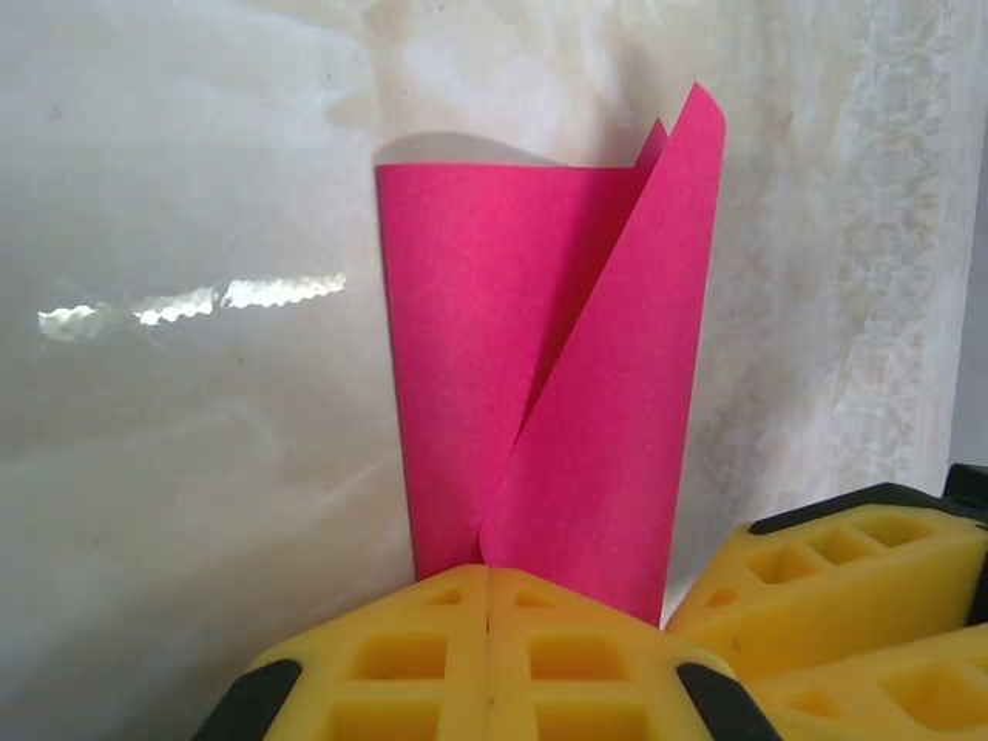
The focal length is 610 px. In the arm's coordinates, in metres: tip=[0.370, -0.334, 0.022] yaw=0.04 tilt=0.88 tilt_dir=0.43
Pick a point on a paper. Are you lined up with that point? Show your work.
Paper: at (547, 284)
Going straight down, the gripper lands at: (471, 589)
Offset right in the image ≈ 0.012 m
Offset up in the image ≈ 0.048 m
Image right, in the arm's axes = (cos(yaw), sin(yaw)) = (cos(0.04), sin(0.04)) = (0.999, 0.040)
Image up, in the arm's axes = (-sin(yaw), cos(yaw)) = (-0.040, 0.999)
Move = offset right * image right + offset up * image up = 0.012 * (0.999, 0.040) + 0.048 * (-0.040, 0.999) = (0.010, 0.048) m
Target = tip + move = (0.370, -0.334) + (0.010, 0.048) = (0.380, -0.286) m
Distance to move = sqrt(0.010^2 + 0.048^2) = 0.049 m
Lined up (within 0.02 m)? 0.049 >= 0.02, so no
